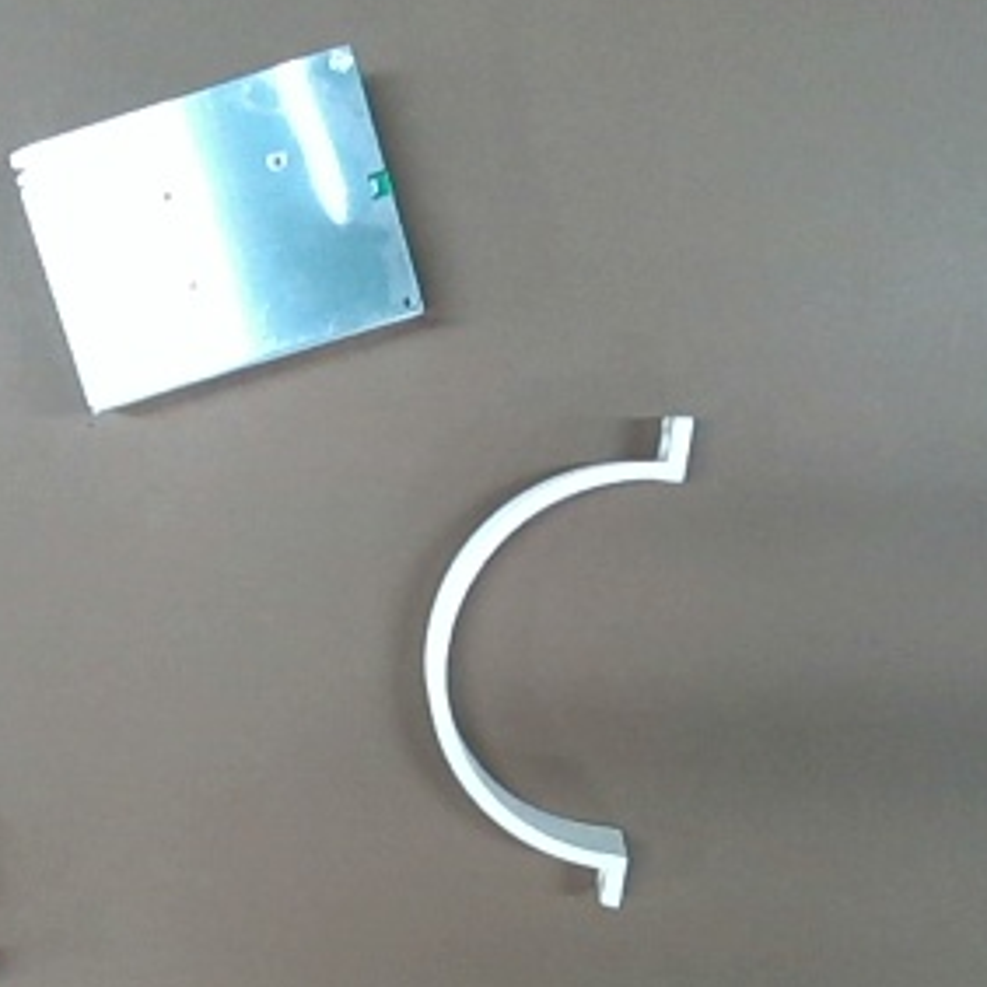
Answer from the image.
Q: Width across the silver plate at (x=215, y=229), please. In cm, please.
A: approximately 12.9cm
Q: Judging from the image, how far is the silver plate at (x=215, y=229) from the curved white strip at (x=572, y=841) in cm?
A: approximately 27.8cm
